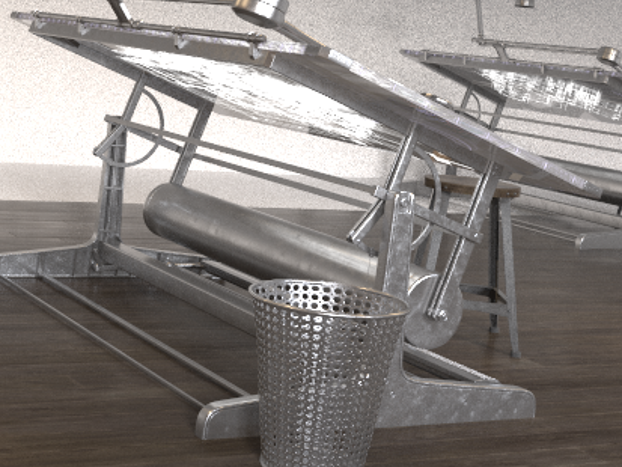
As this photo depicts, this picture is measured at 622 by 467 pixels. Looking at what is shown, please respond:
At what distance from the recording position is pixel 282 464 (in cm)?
295

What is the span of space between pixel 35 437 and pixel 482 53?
23.7ft

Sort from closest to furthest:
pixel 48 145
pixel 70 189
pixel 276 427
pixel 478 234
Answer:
pixel 276 427
pixel 478 234
pixel 70 189
pixel 48 145

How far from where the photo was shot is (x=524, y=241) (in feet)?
22.8

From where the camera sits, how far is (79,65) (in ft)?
26.4

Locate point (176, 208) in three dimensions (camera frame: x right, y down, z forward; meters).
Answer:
(-0.45, -0.08, 4.51)

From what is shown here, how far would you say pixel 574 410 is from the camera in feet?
12.1

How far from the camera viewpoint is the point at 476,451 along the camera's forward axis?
3.23m

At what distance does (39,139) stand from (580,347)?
442 centimetres

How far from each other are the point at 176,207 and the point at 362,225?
54.3 inches

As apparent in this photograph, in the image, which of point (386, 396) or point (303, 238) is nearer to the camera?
point (386, 396)

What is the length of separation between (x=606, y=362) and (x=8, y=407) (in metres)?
2.04

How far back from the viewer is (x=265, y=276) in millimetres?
4019

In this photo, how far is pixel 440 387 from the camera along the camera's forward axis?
3.40 metres

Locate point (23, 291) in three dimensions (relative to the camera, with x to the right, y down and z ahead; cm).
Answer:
(-93, 19, 433)

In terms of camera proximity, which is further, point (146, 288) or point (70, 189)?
point (70, 189)

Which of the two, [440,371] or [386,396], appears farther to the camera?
[440,371]

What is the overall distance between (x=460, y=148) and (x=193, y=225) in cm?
127

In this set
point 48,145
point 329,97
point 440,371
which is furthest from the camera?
point 48,145

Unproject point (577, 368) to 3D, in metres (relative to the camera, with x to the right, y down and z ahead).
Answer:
(0.82, 0.41, 4.21)

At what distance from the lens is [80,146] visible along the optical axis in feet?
26.8

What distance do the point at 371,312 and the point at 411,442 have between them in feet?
1.23

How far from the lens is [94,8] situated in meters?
8.05
